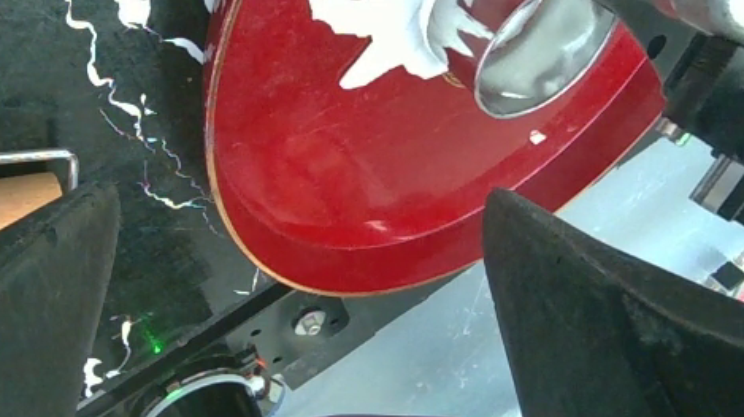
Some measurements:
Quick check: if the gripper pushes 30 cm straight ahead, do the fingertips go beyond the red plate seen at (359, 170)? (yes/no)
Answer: yes
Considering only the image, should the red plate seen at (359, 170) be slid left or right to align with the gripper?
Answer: left
